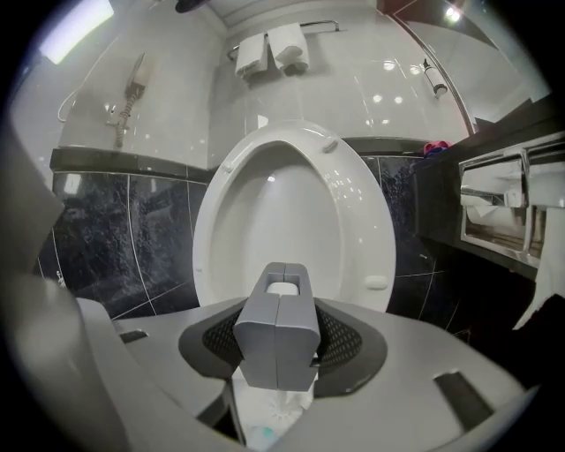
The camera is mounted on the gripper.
* **greater camera distance (the point at 325,259, the point at 241,209):** The point at 241,209.
* **deeper object, the point at 178,320 vs the point at 299,217:** The point at 299,217.
* **nearer the camera, the point at 325,273 or the point at 393,152:** The point at 325,273.
* **the point at 192,262 distance to camera:** 0.467 m.
* **d(the point at 299,217, the point at 241,209):** 0.113 m.
